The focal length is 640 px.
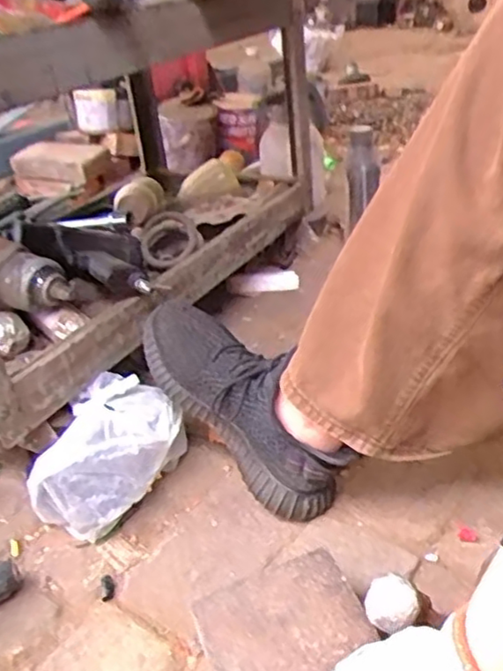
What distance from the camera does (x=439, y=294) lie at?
1.490ft

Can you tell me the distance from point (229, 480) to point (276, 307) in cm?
42.4

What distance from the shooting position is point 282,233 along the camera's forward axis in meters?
1.08

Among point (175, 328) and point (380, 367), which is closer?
point (380, 367)

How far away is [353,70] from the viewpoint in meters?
2.41

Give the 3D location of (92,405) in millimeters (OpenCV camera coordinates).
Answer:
(-163, 71, 658)

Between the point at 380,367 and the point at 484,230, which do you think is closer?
the point at 484,230

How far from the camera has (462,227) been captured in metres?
0.42

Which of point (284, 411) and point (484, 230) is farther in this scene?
point (284, 411)

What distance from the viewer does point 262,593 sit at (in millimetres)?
491

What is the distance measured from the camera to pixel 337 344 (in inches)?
21.06

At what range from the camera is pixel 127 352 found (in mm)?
749

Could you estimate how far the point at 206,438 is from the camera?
0.74m

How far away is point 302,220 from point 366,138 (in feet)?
0.56

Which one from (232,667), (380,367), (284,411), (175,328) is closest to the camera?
(232,667)

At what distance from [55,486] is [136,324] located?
0.23 m

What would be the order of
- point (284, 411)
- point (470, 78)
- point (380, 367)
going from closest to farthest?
point (470, 78)
point (380, 367)
point (284, 411)

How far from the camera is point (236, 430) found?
0.62 m

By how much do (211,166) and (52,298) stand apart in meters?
0.50

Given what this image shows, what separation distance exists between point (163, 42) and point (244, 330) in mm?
424

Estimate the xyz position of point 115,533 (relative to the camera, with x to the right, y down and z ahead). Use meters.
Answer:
(-0.134, 0.195, 0.631)

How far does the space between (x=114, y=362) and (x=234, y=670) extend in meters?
0.39

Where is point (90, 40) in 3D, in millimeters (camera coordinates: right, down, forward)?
(-169, -309, 677)
